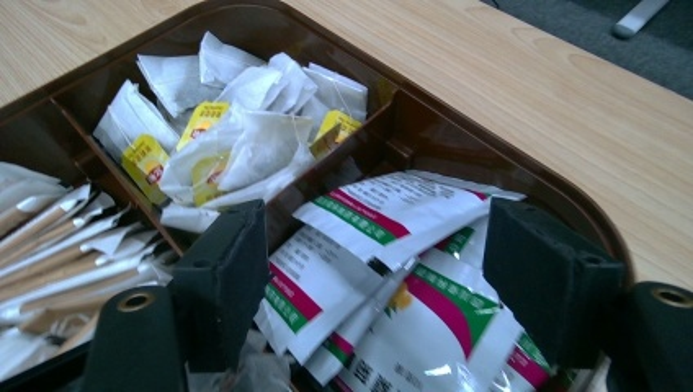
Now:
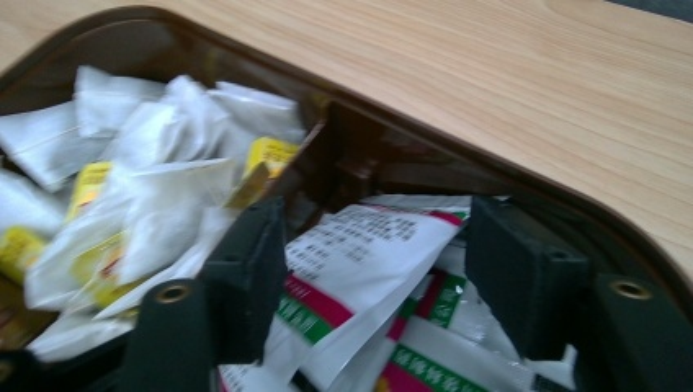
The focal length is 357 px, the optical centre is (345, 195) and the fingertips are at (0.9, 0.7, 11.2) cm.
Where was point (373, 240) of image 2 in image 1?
[423, 196]
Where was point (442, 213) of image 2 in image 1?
[472, 191]
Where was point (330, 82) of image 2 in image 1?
[402, 76]
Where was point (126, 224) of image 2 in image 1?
[235, 146]
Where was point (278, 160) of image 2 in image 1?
[344, 130]
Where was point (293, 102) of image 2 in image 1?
[365, 87]
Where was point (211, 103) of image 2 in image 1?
[306, 76]
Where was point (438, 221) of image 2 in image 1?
[471, 194]
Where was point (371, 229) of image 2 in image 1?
[420, 189]
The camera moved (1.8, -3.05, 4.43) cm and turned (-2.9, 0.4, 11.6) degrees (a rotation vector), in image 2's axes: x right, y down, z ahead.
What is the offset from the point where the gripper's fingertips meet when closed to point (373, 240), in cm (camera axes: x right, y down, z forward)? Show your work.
Match in image 1: (423, 196)
Lens distortion: small
Corrected for the turn = (423, 196) rotated by (2.9, -0.4, -11.6) degrees = (417, 163)
Shift in y = 163 − 240 = -77 px
Pixels from centre = 163 − 195 = -32 px
Depth = (focal length × move down − pixels from centre × move ahead) / shift = (357 × (-3.05) − (-32) × 4.43) / (-77) = (-1088.85 − (-141.76)) / (-77) = -947.09 / (-77) = 12.3 cm
Right of the camera = (x − centre x) × depth / focal length = (373 − 345) × 12.3 / 357 = 1.0 cm
Down from the camera = (y − centre y) × depth / focal length = (240 − 195) × 12.3 / 357 = 1.6 cm
Offset = (right, down, depth) − fingertips = (1.0, 1.6, 12.3) − (0.9, 0.7, 11.2) = (0.1, 0.9, 1.1) cm
Between the fingers? maybe
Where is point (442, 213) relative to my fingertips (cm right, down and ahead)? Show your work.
Match in image 1: (472, 191)
Lens distortion: small
Corrected for the turn = (472, 191) rotated by (2.9, -0.4, -11.6) degrees = (464, 148)
Shift in y = 148 − 213 = -65 px
Pixels from centre = 148 − 195 = -47 px
Depth = (focal length × move down − pixels from centre × move ahead) / shift = (357 × (-3.05) − (-47) × 4.43) / (-65) = (-1088.85 − (-208.21)) / (-65) = -880.64 / (-65) = 13.5 cm
Right of the camera = (x − centre x) × depth / focal length = (442 − 345) × 13.5 / 357 = 3.7 cm
Down from the camera = (y − centre y) × depth / focal length = (213 − 195) × 13.5 / 357 = 0.7 cm
Offset = (right, down, depth) − fingertips = (3.7, 0.7, 13.5) − (0.9, 0.7, 11.2) = (2.8, 0.0, 2.3) cm
Between the fingers? no
